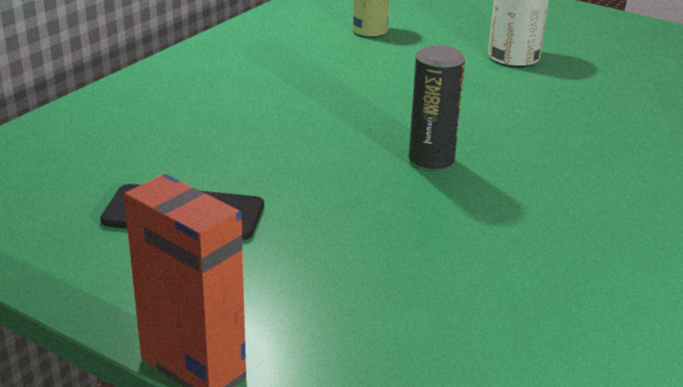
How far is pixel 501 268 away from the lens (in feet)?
3.02

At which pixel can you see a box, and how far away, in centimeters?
[188,283], 70.2 centimeters

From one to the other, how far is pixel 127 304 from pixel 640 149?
2.072ft

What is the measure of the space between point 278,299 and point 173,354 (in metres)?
0.14

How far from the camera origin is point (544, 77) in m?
1.31

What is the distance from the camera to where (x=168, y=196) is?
2.322 feet

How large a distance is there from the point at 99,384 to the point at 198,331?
3.450ft

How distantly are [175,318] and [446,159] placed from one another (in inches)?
17.22

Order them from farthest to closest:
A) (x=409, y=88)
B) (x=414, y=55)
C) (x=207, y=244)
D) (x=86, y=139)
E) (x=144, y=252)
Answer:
(x=414, y=55)
(x=409, y=88)
(x=86, y=139)
(x=144, y=252)
(x=207, y=244)

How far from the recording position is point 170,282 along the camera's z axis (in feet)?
2.35

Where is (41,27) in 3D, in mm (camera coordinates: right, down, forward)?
(-419, -232, 1333)

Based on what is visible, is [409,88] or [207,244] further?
[409,88]

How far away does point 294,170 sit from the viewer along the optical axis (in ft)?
3.51

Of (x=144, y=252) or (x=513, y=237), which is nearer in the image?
(x=144, y=252)

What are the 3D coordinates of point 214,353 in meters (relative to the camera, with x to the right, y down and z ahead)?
(-0.097, 0.122, 0.730)

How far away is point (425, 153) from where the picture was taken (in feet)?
3.49

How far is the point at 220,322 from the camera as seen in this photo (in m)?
0.72

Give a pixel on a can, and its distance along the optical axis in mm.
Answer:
[436, 107], 1031 mm

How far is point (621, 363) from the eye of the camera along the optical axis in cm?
80.7
